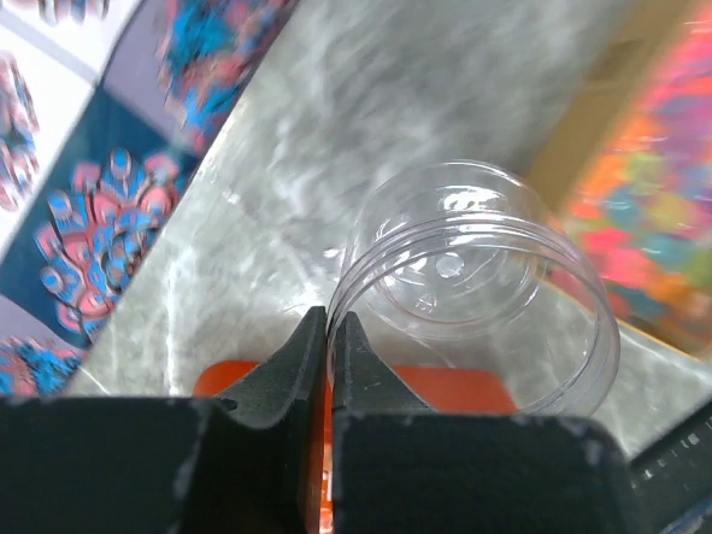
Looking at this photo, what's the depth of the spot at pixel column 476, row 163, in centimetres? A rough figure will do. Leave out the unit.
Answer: 23
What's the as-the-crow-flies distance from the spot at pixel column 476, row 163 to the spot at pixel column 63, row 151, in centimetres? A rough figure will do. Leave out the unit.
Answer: 19
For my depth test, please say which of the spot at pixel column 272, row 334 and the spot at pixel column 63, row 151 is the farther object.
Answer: spot at pixel column 272, row 334
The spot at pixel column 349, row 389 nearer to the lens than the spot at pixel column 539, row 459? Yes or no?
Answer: no
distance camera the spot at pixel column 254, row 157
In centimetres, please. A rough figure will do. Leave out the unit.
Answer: 22
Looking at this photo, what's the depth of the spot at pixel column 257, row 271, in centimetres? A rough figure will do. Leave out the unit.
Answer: 24
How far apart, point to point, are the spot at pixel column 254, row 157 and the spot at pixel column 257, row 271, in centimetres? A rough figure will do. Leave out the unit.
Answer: 6
